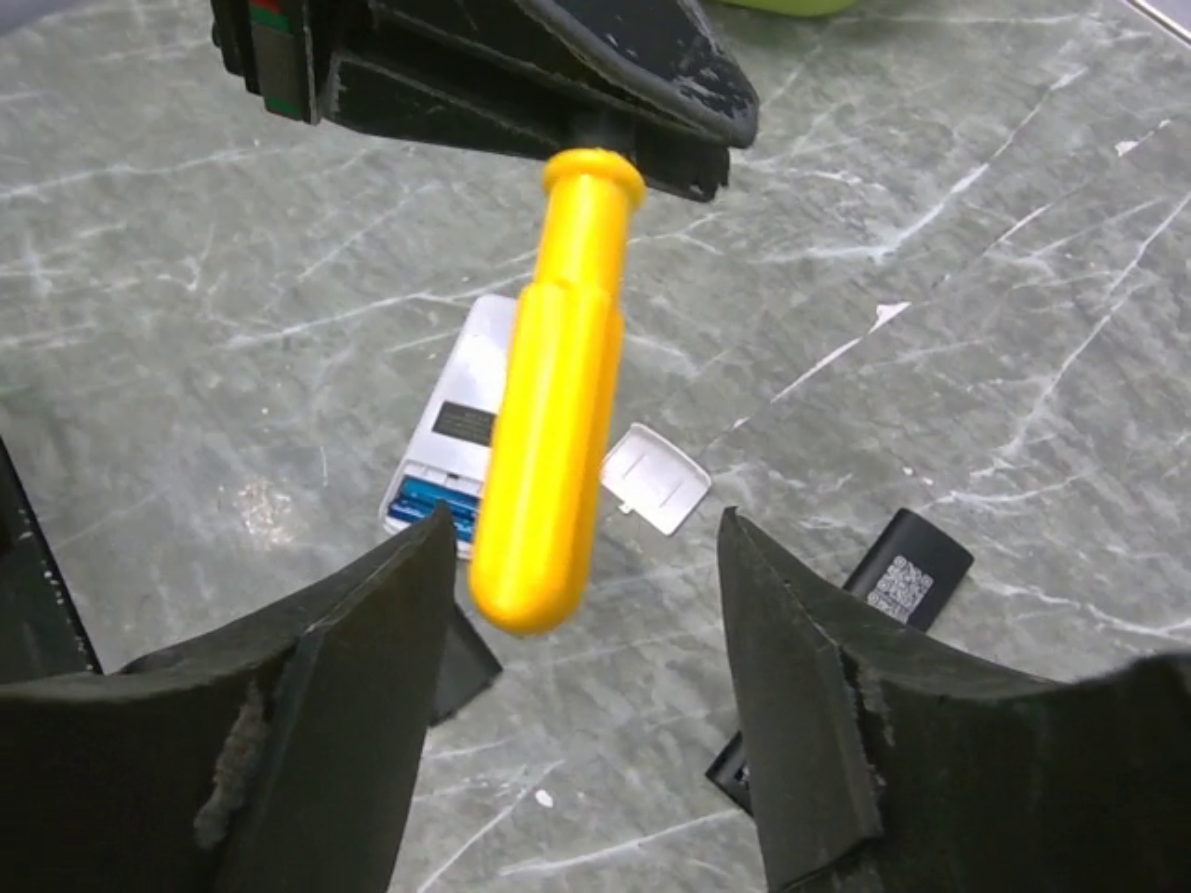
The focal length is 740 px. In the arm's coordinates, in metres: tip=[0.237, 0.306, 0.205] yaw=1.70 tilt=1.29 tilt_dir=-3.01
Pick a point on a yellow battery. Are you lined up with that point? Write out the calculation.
Yellow battery: at (549, 391)
Spot straight below the gripper: (583, 533)
Offset right in the picture ~ -0.003 m
Offset up in the picture ~ 0.010 m
Picture right, in the arm's axes = (cos(yaw), sin(yaw)) = (cos(1.70), sin(1.70)) = (-0.129, 0.992)
Picture up, in the arm's axes = (-sin(yaw), cos(yaw)) = (-0.992, -0.129)
Move = offset right * picture right + offset up * picture up = -0.003 * (-0.129, 0.992) + 0.010 * (-0.992, -0.129) = (-0.010, -0.004) m
Target = tip + move = (0.237, 0.306) + (-0.010, -0.004) = (0.227, 0.302) m
Length of the move = sqrt((-0.010)**2 + (-0.004)**2) = 0.011 m
Lined up (within 0.02 m)? 0.011 < 0.02, so yes
